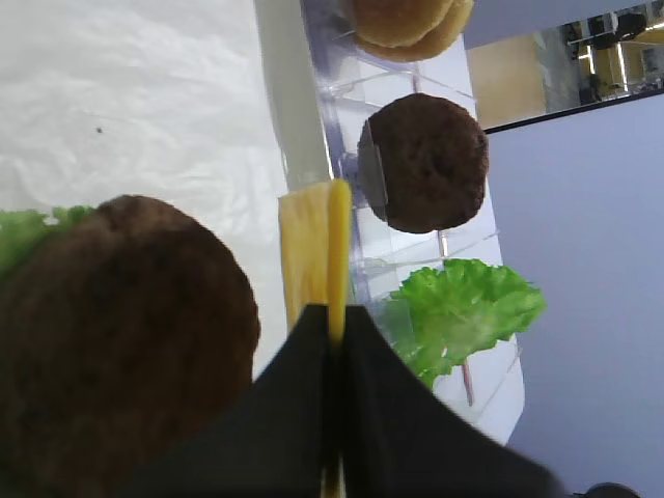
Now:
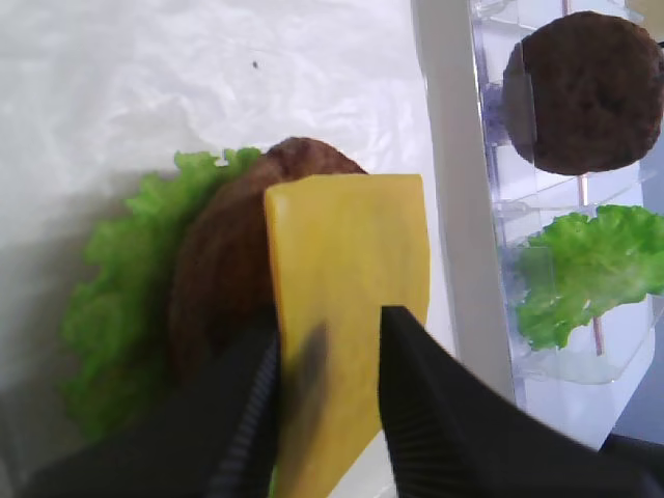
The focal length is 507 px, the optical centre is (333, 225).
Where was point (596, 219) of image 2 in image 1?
[443, 272]
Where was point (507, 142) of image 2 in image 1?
[365, 205]
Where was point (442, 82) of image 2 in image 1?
[297, 151]
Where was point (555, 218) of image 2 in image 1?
[411, 273]
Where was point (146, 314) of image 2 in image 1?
out of view
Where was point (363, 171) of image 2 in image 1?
[202, 227]
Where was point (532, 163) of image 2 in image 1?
[386, 223]
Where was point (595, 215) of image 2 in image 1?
[442, 268]
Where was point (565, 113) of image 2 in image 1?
[410, 179]
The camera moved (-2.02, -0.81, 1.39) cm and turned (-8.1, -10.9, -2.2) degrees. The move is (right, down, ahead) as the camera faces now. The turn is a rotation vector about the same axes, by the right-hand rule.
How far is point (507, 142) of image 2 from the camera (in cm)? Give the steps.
Match in image 1: (365, 205)
Lens distortion: small
With the camera's turn undone = (365, 205) rotated by (8.1, 10.9, 2.2) degrees = (468, 134)
Shift in x = 468 - 507 = -39 px
Pixels from centre = 468 - 333 = 135 px
Depth = (focal length * move right - pixels from centre * move ahead) / shift = (507 * (-2.02) - 135 * 1.39) / (-39) = (-1024.14 - 187.65) / (-39) = -1211.79 / (-39) = 31.1 cm
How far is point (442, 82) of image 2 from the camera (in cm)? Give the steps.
Match in image 1: (297, 151)
Lens distortion: small
With the camera's turn undone = (297, 151) rotated by (8.1, 10.9, 2.2) degrees = (399, 75)
Shift in x = 399 - 442 = -43 px
Pixels from centre = 399 - 333 = 66 px
Depth = (focal length * move right - pixels from centre * move ahead) / shift = (507 * (-2.02) - 66 * 1.39) / (-43) = (-1024.14 - 91.74) / (-43) = -1115.88 / (-43) = 26.0 cm
